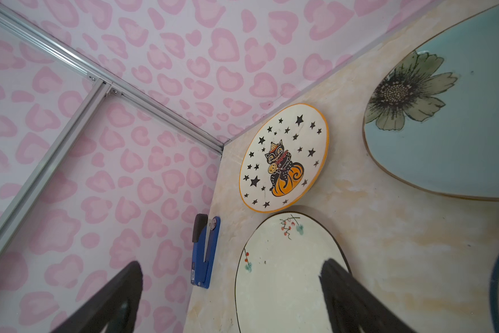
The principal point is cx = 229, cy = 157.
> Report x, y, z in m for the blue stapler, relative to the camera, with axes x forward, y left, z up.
0.442, 0.064, -0.217
